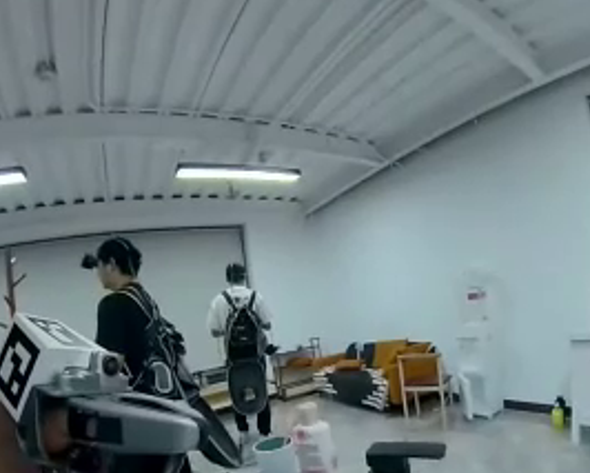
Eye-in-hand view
Which is further into the scene, pixel (x=194, y=440) or pixel (x=267, y=216)?
=> Pixel (x=267, y=216)
Find the distance between pixel (x=422, y=429) and the camera. Use metres. Round it.
=> 2.3 m
Compared with pixel (x=373, y=431), is pixel (x=324, y=183) farther from the camera? (Y/N)
=> Y
I need to know which of pixel (x=504, y=163) and pixel (x=253, y=227) is farther from the camera.
=> Pixel (x=253, y=227)
Next, the distance between pixel (x=194, y=440) and pixel (x=504, y=163). Use metres. Round it.
=> 3.1 m
